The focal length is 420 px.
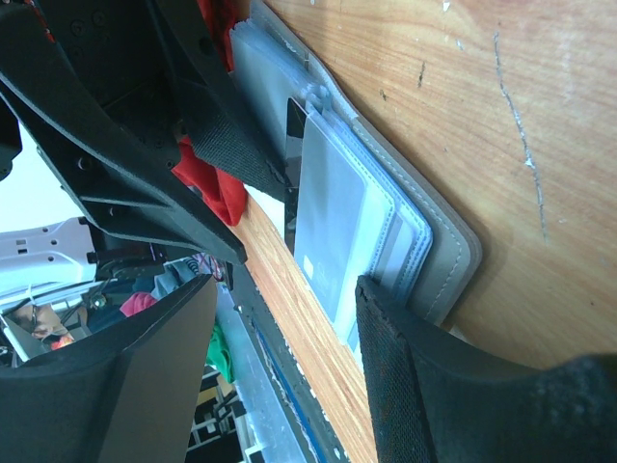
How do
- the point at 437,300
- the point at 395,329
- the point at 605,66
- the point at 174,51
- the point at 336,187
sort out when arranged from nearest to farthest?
1. the point at 605,66
2. the point at 395,329
3. the point at 437,300
4. the point at 336,187
5. the point at 174,51

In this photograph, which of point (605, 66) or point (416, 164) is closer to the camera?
point (605, 66)

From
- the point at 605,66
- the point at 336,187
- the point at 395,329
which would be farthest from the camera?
the point at 336,187

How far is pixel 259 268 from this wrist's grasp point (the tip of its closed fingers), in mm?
210

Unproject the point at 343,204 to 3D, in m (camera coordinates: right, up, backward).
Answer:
(0.012, 0.009, -0.143)

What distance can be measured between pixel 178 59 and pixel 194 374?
13.4 centimetres

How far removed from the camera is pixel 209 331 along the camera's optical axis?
13.8 centimetres

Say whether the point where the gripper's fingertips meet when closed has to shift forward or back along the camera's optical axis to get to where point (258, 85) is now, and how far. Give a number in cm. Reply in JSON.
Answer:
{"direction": "forward", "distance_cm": 3.0}

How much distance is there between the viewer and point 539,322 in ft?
0.306

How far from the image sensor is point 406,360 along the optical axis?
0.079m

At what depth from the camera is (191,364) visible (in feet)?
0.380

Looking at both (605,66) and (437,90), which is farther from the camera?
(437,90)

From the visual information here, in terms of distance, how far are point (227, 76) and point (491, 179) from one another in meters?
0.134

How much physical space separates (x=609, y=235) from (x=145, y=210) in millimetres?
177

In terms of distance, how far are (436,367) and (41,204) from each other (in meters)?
0.832

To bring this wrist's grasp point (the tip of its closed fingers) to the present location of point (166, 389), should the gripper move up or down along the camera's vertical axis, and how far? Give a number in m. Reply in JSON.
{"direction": "down", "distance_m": 0.018}

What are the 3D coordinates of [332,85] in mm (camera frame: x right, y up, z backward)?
(8, 50, -143)

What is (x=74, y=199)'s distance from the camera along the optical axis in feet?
0.605

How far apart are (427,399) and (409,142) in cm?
7.5

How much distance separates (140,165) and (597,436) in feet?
0.520

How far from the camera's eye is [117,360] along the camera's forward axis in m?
0.073

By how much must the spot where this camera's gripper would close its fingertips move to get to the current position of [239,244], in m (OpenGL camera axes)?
(-0.019, 0.013, -0.022)

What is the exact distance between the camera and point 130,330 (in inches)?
3.61

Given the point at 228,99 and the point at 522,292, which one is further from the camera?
the point at 228,99

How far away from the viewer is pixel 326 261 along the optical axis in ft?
0.566

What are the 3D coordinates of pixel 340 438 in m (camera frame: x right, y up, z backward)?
(0.021, -0.133, -0.267)

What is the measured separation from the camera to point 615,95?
6.7 centimetres
